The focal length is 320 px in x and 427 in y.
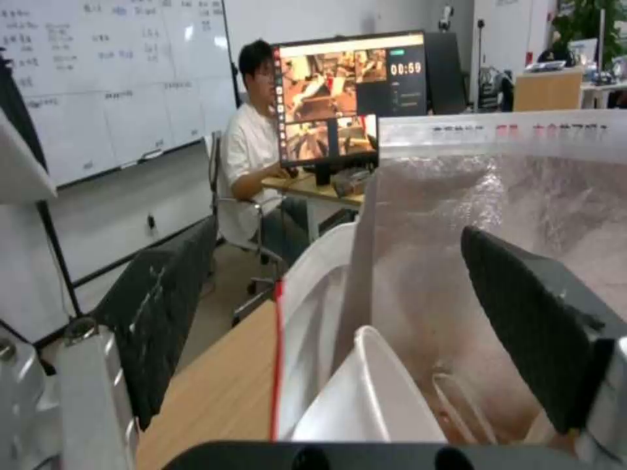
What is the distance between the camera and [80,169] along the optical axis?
213.6 centimetres

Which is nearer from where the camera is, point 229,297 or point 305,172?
point 305,172

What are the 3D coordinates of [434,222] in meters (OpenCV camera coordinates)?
(0.134, -0.012, 0.351)

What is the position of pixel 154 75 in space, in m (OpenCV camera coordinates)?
(-1.237, -0.945, 2.465)

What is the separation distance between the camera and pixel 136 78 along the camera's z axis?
2.363 metres

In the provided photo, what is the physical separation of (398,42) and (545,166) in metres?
1.150

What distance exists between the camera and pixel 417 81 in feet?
4.377

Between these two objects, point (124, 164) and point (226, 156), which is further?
point (124, 164)

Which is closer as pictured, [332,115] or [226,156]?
[332,115]

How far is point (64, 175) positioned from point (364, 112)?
1998 millimetres

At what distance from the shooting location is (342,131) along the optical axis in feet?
4.286

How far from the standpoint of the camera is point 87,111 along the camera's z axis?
216.4 centimetres

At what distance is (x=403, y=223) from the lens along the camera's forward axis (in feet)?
1.180

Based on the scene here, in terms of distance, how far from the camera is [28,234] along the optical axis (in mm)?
2199

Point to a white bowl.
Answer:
[373, 397]

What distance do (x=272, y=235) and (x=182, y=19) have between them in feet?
5.587

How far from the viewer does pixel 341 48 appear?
1297mm

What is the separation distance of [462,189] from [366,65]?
1.082 meters
